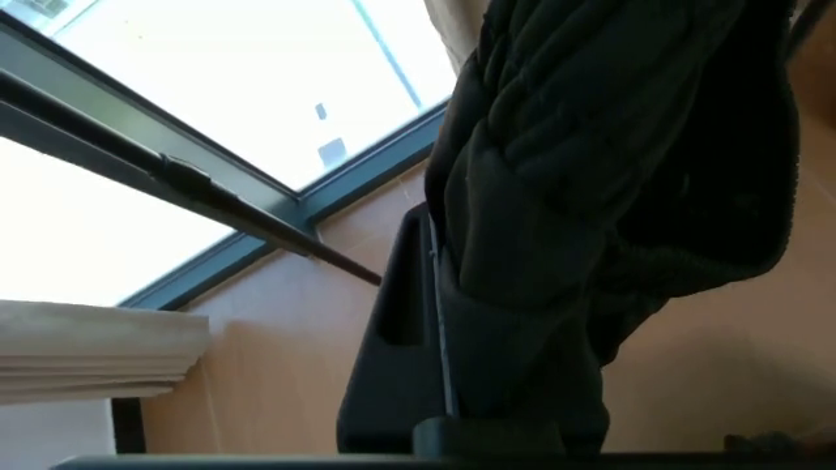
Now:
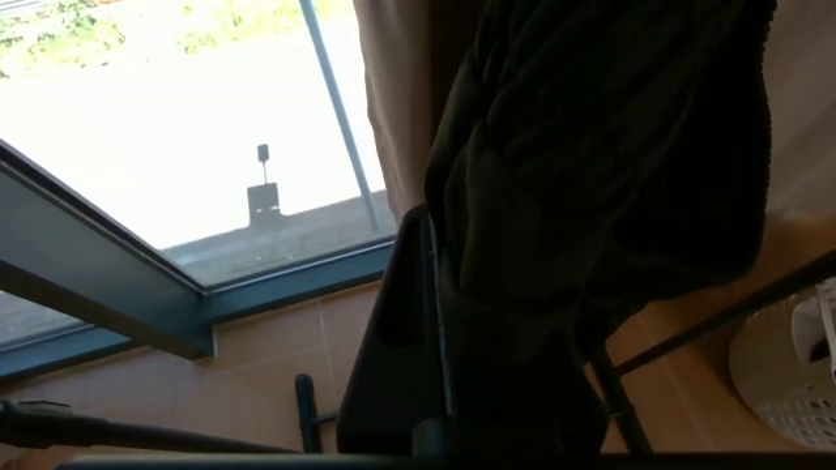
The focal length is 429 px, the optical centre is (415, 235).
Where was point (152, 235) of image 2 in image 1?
[237, 145]
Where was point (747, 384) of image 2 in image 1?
out of view
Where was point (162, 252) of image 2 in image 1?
[251, 161]
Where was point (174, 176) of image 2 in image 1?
[236, 74]
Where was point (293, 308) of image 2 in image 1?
[378, 193]
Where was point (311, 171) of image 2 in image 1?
[353, 39]
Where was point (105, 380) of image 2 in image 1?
[244, 291]
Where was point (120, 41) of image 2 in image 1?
out of view
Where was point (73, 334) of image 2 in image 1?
[208, 260]
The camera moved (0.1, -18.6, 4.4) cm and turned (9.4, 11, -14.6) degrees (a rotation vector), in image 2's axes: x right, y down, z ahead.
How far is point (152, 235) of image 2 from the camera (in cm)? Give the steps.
In image 1: (237, 145)
Lens distortion: small
Corrected for the turn = (237, 145) rotated by (-9.4, -11, 14.6) degrees = (162, 155)
Disparity in y = 155 − 235 = -80 px
Pixels from centre = 155 − 235 = -80 px
Depth = (focal length × move down − pixels from centre × move ahead) / disparity = (429 × (-18.6) − (-80) × 4.4) / (-80) = (-7979.4 − (-352)) / (-80) = -7627.4 / (-80) = 95.3 cm
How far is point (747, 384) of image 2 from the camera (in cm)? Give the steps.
In image 1: out of view, so can't triangulate
Estimated depth ≈ 95.3 cm
